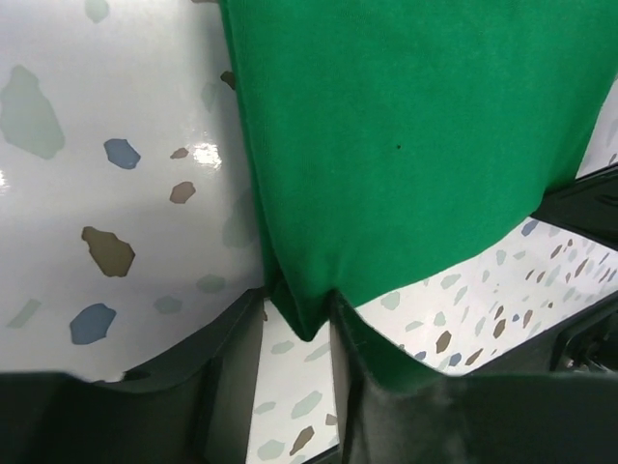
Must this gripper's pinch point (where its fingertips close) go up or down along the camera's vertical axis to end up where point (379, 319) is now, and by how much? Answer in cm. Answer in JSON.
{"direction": "down", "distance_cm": 2.1}

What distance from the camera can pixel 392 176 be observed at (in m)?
0.15

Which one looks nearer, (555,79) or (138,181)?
(138,181)

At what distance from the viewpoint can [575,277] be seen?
33.5 centimetres

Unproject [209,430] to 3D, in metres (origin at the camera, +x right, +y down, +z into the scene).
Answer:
(-0.018, 0.033, 0.064)

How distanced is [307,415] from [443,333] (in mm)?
104

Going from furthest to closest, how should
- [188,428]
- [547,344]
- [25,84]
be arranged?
[547,344], [25,84], [188,428]

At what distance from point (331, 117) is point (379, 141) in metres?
0.02

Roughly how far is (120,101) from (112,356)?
3.34 inches

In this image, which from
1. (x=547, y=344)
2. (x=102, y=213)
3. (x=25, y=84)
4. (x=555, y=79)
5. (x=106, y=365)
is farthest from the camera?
(x=547, y=344)

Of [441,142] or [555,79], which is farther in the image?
[555,79]

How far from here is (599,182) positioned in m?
0.20

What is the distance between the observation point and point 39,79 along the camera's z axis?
0.294 feet

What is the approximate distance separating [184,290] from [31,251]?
0.05 metres

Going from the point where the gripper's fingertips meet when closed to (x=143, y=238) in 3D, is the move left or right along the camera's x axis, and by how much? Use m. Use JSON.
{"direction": "left", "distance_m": 0.046}

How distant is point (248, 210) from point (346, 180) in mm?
37

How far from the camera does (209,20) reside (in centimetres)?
10.3

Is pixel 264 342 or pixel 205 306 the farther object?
pixel 264 342

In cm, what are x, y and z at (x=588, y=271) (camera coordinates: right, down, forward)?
(25.5, 3.4, 34.7)

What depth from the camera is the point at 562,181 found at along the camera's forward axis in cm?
22.1

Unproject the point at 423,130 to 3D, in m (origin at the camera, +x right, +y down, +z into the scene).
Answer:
(0.043, -0.041, 0.148)

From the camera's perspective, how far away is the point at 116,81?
98 millimetres

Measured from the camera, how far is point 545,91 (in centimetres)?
17.7

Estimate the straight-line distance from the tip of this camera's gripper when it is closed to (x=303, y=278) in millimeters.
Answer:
10

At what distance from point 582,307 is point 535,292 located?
129 mm

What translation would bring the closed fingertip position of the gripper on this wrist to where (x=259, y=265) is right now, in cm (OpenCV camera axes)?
(-1.3, -1.3, -0.2)

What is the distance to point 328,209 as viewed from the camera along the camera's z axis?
0.457ft
